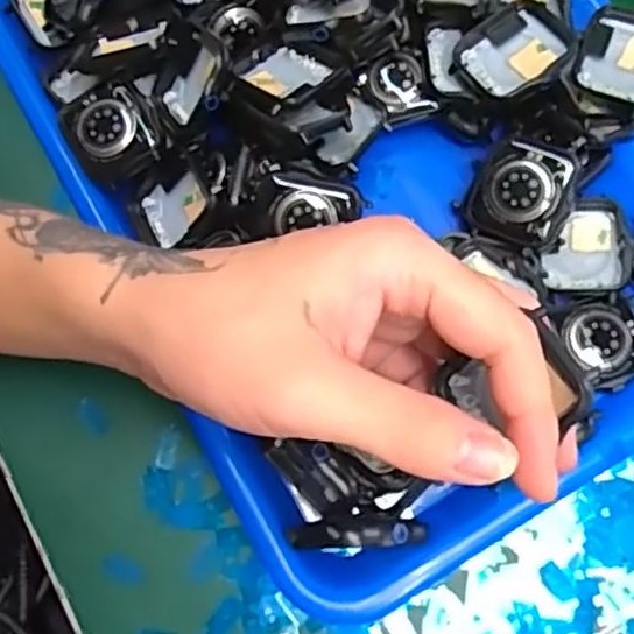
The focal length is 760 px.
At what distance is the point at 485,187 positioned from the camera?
31.7 centimetres

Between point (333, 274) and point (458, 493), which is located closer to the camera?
point (333, 274)

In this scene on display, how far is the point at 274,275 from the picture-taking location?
0.210 metres

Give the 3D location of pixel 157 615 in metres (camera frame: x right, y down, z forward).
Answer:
(-0.063, 0.115, 0.305)

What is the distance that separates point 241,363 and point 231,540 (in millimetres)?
132

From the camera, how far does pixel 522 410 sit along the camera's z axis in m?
0.207

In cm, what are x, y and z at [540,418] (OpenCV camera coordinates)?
(5.9, 2.6, 20.6)

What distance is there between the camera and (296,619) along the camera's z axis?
30.3cm

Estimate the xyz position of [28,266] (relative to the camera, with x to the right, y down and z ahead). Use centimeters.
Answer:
(-9.1, -1.6, 23.5)

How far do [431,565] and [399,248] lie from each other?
134 mm

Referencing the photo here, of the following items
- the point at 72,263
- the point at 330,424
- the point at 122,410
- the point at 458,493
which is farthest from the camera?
the point at 122,410

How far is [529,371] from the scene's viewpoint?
0.205 metres

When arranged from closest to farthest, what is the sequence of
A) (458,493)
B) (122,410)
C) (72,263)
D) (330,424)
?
(330,424) < (72,263) < (458,493) < (122,410)

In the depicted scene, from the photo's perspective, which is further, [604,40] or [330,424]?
[604,40]

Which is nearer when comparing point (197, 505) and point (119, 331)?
point (119, 331)

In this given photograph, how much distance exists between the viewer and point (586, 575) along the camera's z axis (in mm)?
308

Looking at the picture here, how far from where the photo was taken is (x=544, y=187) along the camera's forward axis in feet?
1.004

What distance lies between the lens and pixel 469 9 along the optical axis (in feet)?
1.018

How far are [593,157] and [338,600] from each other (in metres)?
0.204

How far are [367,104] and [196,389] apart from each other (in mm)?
169

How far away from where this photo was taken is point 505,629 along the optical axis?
0.304 m

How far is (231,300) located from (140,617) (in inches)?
6.36

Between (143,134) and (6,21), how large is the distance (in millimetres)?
101
